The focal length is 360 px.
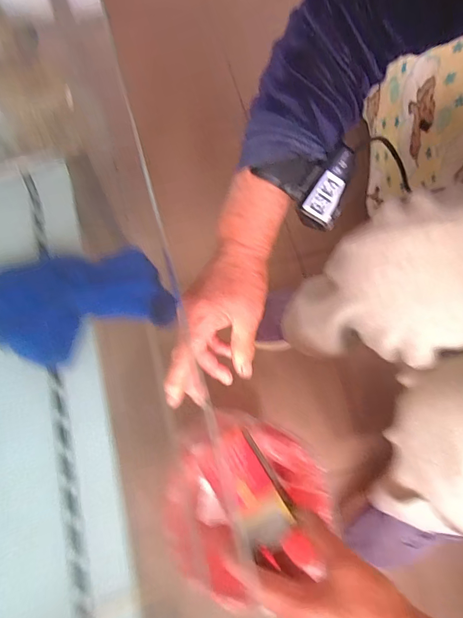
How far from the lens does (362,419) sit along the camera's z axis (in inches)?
25.16

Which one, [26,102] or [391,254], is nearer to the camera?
[391,254]

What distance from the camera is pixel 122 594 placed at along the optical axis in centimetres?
28.3

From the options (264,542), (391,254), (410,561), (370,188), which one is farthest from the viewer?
(370,188)

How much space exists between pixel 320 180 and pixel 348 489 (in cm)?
48.5

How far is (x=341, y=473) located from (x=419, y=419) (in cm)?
38.4

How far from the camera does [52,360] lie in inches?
13.19

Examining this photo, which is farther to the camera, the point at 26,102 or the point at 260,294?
the point at 26,102

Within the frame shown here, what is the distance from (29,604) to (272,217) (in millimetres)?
392

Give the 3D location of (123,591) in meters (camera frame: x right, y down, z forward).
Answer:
(-0.087, 0.228, 0.284)

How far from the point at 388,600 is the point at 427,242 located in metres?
0.254

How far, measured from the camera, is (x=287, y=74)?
28.6cm

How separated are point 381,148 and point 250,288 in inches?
17.88

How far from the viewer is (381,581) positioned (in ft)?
0.871

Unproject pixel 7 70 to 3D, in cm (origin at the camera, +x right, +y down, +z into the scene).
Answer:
(-21.0, -22.3, 34.4)

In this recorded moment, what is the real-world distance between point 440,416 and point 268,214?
0.205m

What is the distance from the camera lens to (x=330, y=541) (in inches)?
11.49

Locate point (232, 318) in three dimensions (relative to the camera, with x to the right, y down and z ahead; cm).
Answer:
(0.1, 0.9, 31.4)

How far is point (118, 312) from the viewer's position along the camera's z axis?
36.0cm

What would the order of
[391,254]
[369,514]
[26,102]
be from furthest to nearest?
[369,514] → [26,102] → [391,254]

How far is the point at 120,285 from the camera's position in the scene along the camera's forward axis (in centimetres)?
36.4

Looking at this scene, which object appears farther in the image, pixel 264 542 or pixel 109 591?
pixel 264 542

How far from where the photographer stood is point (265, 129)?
30.0 centimetres
